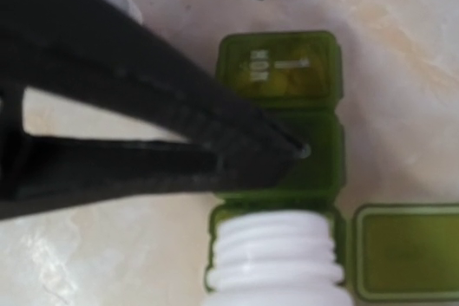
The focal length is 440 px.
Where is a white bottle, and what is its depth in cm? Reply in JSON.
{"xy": [276, 299], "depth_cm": 7.7}
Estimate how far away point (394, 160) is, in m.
0.154
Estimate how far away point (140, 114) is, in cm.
7.3
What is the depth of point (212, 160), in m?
0.096
